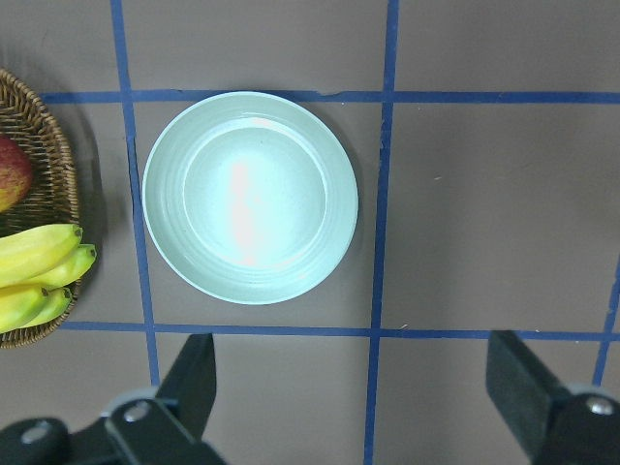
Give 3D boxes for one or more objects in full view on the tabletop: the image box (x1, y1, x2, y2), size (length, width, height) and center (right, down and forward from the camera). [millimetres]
light green plate: [142, 92, 358, 304]; [192, 189, 23]; [-54, -29, 426] mm

